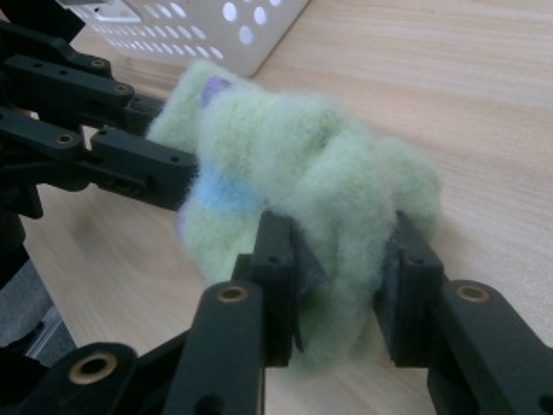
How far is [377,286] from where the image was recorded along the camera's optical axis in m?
0.084

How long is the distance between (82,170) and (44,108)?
0.185 ft

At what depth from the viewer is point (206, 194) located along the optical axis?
100 millimetres

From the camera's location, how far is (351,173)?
81mm

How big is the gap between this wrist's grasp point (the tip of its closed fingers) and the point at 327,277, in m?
0.026

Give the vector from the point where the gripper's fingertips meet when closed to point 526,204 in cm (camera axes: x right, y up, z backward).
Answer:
(6.6, 0.9, -0.5)

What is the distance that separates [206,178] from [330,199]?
0.037m

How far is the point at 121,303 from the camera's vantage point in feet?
0.650

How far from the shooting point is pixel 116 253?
22.1 centimetres

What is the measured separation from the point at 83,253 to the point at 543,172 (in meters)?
0.243

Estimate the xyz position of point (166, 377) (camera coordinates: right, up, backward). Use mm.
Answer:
(-19, -29, -65)

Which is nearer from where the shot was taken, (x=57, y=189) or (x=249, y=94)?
(x=249, y=94)

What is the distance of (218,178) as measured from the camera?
0.323 ft

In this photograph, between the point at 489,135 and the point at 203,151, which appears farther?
the point at 489,135

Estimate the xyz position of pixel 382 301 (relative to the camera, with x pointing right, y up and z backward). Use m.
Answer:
(0.024, -0.021, -0.082)

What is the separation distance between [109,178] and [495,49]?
0.529ft

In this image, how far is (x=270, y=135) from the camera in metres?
0.091

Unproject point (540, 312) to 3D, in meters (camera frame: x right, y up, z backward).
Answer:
(0.075, -0.030, -0.102)

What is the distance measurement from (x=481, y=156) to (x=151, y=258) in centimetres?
16.4

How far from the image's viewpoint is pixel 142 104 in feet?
0.515

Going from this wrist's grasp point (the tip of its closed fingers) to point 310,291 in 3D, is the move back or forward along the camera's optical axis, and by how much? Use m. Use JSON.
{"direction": "back", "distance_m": 0.024}

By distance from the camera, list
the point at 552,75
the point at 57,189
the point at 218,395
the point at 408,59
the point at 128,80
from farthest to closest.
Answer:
the point at 128,80 → the point at 57,189 → the point at 408,59 → the point at 552,75 → the point at 218,395

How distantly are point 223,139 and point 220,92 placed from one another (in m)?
0.018

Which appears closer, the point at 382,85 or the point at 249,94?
the point at 249,94

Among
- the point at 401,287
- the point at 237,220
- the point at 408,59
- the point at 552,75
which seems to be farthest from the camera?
the point at 408,59

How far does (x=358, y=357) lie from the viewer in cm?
11.4

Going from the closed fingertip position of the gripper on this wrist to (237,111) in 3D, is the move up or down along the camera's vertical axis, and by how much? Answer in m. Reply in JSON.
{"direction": "up", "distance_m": 0.033}
